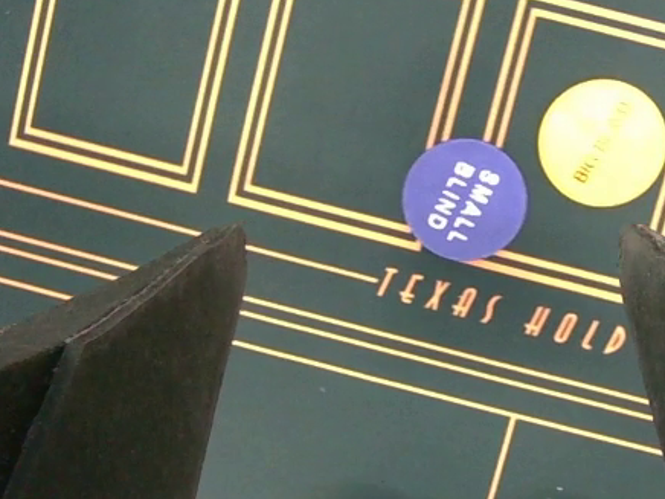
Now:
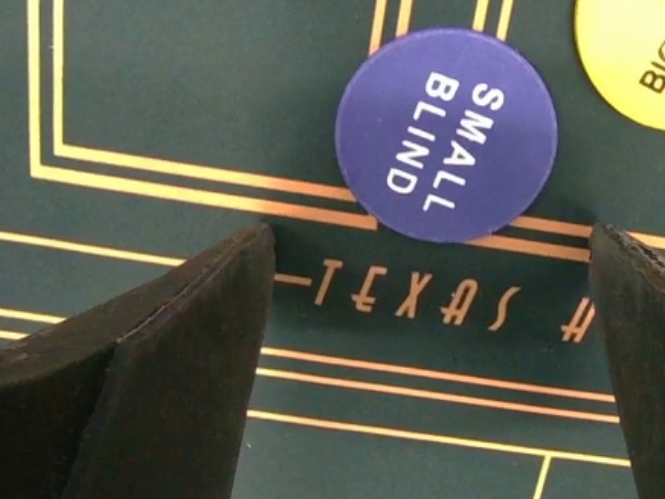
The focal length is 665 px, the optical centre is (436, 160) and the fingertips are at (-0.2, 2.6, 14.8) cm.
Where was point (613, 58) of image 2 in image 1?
[558, 163]
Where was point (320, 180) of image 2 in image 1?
[391, 218]
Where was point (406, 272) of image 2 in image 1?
[434, 279]
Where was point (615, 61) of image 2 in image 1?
[559, 164]
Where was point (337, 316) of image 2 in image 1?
[389, 304]
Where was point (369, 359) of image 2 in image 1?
[405, 335]
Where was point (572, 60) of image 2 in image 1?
[536, 162]
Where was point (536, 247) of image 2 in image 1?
[511, 271]
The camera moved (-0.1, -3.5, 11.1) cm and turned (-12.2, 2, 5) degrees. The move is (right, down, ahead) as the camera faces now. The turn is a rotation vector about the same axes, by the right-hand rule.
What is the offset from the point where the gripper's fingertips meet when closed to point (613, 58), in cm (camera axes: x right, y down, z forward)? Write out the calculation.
Match in image 1: (558, 163)
Lens distortion: small
Without the rotation = (558, 163) rotated by (12.2, -2, -5) degrees = (530, 10)
Disparity in x = 530 − 613 = -83 px
Pixels from centre = 530 − 436 = 94 px
Depth = (focal length × move right − pixels from centre × move ahead) ÷ disparity = (665 × (-0.1) − 94 × 11.1) ÷ (-83) = (-66.5 − 1043.4) ÷ (-83) = -1109.9 ÷ (-83) = 13.4 cm
Right of the camera = (x − centre x) × depth ÷ focal length = (613 − 436) × 13.4 ÷ 665 = 3.6 cm
Down from the camera = (y − centre y) × depth ÷ focal length = (58 − 160) × 13.4 ÷ 665 = -2.1 cm
Offset = (right, down, depth) − fingertips = (3.6, -2.1, 13.4) − (-0.2, 2.6, 14.8) = (3.8, -4.7, -1.4) cm
Between the fingers? no
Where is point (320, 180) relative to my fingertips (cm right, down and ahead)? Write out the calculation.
Match in image 1: (391, 218)
Lens distortion: small
Without the rotation = (391, 218) rotated by (12.2, -2, -5) degrees = (366, 81)
Disparity in y = 81 − 180 = -99 px
Pixels from centre = 81 − 160 = -79 px
Depth = (focal length × move down − pixels from centre × move ahead) ÷ disparity = (665 × (-3.5) − (-79) × 11.1) ÷ (-99) = (-2327.5 − (-876.9)) ÷ (-99) = -1450.6 ÷ (-99) = 14.7 cm
Right of the camera = (x − centre x) × depth ÷ focal length = (320 − 436) × 14.7 ÷ 665 = -2.6 cm
Down from the camera = (y − centre y) × depth ÷ focal length = (180 − 160) × 14.7 ÷ 665 = 0.4 cm
Offset = (right, down, depth) − fingertips = (-2.6, 0.4, 14.7) − (-0.2, 2.6, 14.8) = (-2.4, -2.2, -0.1) cm
Between the fingers? maybe
